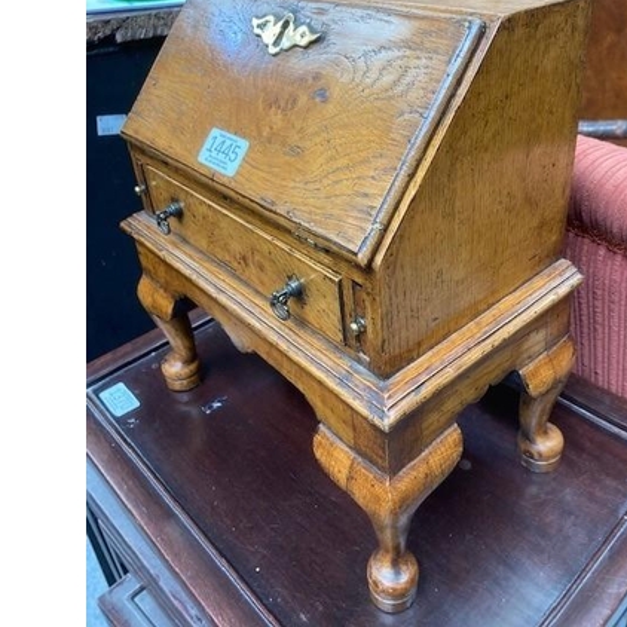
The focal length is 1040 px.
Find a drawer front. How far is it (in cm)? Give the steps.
Location: (250, 253)
Endpoints: (143, 171), (342, 321)
Span in the image = sqrt((342 - 143)^2 + (321 - 171)^2) = 249 px
Physical span ≈ 22.4 cm
Depth = focal length * physical span / span in the image = 1040 * 22.4 / 249 = 93.6 cm
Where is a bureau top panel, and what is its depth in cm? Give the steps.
Location: (302, 103)
Endpoints: (138, 97), (442, 109)
Span in the image = sqrt((442 - 138)^2 + (109 - 97)^2) = 304 px
Physical span ≈ 25.7 cm
Depth = focal length * physical span / span in the image = 1040 * 25.7 / 304 = 87.9 cm
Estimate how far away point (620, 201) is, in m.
0.990
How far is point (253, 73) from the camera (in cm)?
93.3
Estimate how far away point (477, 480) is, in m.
1.070
